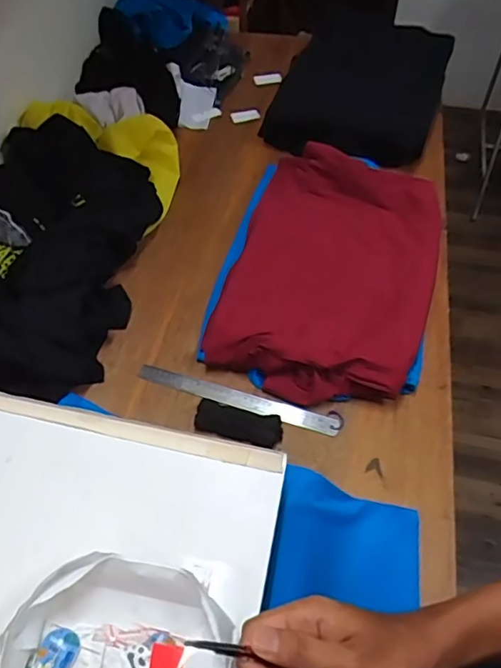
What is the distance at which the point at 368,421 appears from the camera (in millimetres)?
822

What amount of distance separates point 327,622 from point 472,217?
7.439ft

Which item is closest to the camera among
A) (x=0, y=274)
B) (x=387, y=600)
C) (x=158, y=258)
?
(x=387, y=600)

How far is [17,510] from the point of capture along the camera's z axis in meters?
0.561

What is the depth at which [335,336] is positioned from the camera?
86.0cm

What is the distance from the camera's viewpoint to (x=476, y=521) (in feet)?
4.958

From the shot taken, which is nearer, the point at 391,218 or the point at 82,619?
the point at 82,619

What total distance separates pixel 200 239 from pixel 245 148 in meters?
0.290

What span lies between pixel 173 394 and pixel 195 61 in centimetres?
95.5

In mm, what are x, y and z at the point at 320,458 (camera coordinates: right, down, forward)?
(100, 180, 788)

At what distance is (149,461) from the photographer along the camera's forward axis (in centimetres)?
60.1

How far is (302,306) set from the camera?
88.0 centimetres

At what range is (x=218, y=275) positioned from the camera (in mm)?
1014

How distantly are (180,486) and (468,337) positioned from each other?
1544mm

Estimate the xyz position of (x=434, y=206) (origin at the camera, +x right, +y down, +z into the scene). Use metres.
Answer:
(0.359, -0.250, 1.077)

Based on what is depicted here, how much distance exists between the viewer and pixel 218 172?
3.927 ft

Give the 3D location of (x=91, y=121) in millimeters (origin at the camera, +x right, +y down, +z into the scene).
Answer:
(-328, -437, 1115)

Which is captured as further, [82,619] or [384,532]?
[384,532]

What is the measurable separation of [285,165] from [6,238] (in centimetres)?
57.1

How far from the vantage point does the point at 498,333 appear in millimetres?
1917

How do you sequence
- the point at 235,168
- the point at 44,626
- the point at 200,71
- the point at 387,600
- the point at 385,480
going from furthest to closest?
the point at 200,71 > the point at 235,168 > the point at 385,480 > the point at 387,600 > the point at 44,626

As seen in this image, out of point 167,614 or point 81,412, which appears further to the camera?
point 81,412

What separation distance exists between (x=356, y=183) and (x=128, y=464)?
73.5 cm
